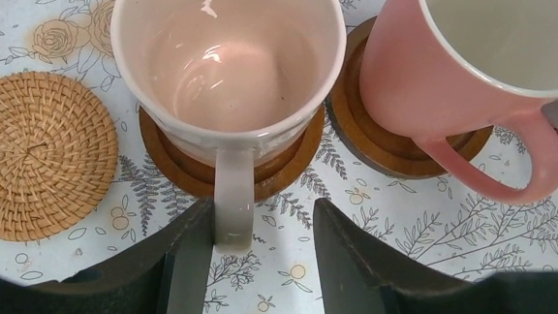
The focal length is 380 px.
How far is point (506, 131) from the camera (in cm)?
24.6
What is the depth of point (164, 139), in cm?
21.6
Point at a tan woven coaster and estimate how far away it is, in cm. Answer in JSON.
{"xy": [39, 137], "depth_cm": 21.4}
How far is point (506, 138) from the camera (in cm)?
24.5
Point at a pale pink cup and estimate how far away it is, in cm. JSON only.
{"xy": [471, 47], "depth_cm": 20.9}
